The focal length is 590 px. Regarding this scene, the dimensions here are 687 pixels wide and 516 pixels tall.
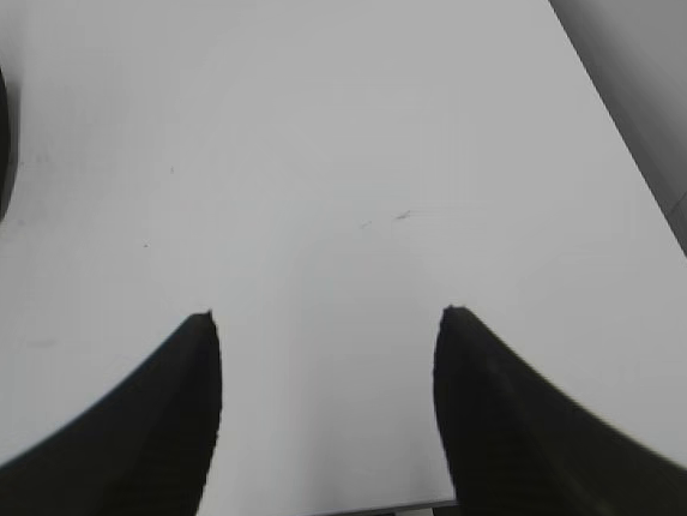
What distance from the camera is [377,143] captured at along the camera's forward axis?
0.430 meters

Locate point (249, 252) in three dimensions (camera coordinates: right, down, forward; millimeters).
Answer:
(-61, -4, 384)

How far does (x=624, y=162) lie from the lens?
42.1 centimetres

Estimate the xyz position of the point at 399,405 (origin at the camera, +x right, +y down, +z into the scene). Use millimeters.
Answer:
(31, 82, 334)

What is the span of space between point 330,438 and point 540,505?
264 millimetres

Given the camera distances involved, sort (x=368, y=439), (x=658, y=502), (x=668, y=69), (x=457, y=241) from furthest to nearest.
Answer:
(x=668, y=69)
(x=457, y=241)
(x=368, y=439)
(x=658, y=502)

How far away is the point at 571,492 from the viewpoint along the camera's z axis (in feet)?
0.211

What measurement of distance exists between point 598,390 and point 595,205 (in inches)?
5.11

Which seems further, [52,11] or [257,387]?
[52,11]

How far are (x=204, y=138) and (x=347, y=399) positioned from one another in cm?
22.2

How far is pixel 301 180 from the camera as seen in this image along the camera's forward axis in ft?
1.357

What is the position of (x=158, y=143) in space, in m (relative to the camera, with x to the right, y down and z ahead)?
(-0.137, -0.085, 0.432)

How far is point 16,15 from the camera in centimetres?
50.9

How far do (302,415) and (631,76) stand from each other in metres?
0.405

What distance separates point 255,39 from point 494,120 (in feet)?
0.687

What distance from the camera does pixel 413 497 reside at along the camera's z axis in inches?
12.22

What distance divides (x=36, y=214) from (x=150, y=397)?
1.207ft

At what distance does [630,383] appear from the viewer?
340mm

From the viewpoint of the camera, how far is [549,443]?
0.075 m

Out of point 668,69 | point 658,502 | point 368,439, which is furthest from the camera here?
point 668,69

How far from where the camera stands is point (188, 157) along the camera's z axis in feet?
1.395

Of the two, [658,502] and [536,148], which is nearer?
[658,502]

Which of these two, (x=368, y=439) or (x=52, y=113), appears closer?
(x=368, y=439)
